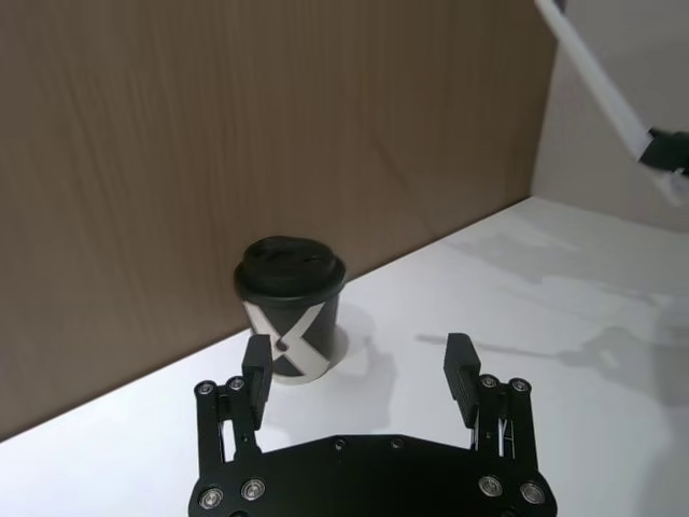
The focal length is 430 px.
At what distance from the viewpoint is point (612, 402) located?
314 millimetres

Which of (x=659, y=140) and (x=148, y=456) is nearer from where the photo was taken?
(x=659, y=140)

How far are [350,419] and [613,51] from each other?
0.688m

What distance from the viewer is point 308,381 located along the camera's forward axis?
347 mm

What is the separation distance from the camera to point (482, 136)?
0.553 metres

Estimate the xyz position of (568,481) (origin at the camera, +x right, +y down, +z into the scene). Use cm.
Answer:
(14.0, 13.7, 26.0)

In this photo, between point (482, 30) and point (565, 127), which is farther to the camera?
point (565, 127)

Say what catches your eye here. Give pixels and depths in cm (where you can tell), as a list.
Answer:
- cup [292,312]: 32.2 cm
- straw [598,81]

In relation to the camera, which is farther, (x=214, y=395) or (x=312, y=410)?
(x=312, y=410)

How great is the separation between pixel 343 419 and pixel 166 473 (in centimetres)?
12.5

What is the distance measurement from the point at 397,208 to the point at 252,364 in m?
0.363

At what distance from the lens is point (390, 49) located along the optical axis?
1.350ft

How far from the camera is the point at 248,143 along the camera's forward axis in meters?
0.354

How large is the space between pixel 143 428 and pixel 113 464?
0.104 ft

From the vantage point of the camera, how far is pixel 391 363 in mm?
361

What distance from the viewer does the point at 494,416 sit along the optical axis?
0.481ft

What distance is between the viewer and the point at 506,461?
0.392ft

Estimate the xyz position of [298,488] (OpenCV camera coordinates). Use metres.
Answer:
(-0.012, 0.063, 0.116)
